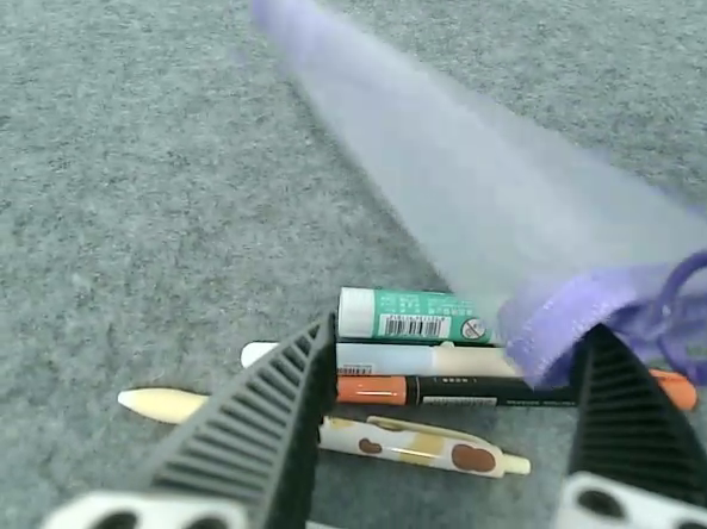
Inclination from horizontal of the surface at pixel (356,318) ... 44 deg
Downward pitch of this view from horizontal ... 55 deg
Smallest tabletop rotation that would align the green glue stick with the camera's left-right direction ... 1 deg
